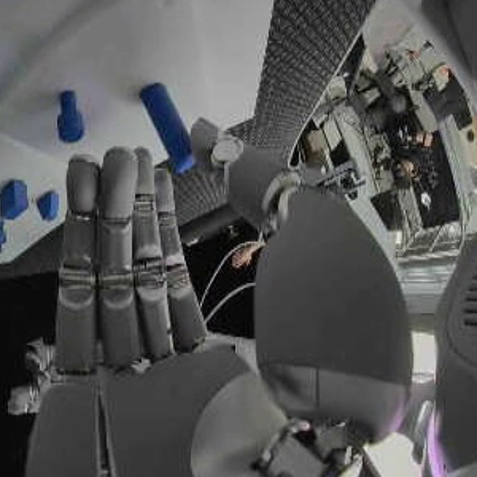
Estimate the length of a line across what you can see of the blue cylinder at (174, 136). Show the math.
Real size ≈ 4.8 cm
Opposite edges: (149, 84), (189, 167)
Size in the image = √((189 − 149)² + (167 − 84)²) = 92 px
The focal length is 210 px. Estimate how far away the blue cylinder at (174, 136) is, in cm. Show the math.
Depth = focal length × real size / size in the image = 210 × 4.8 / 92 = 11.0 cm
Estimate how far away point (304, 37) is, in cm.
13.4
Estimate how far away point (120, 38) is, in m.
0.077
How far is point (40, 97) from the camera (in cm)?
7.8
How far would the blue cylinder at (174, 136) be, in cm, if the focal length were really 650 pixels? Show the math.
Depth = focal length × real size / size in the image = 650 × 4.8 / 92 = 33.9 cm
